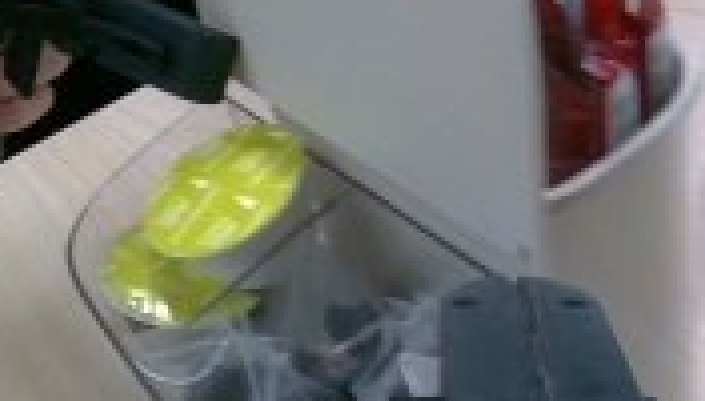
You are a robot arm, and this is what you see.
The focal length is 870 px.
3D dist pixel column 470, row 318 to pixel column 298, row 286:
6.3 inches
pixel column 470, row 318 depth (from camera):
4.4 inches
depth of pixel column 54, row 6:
10.7 inches
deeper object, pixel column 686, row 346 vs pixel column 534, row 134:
pixel column 686, row 346
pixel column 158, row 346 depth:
10.0 inches
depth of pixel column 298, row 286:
10.6 inches
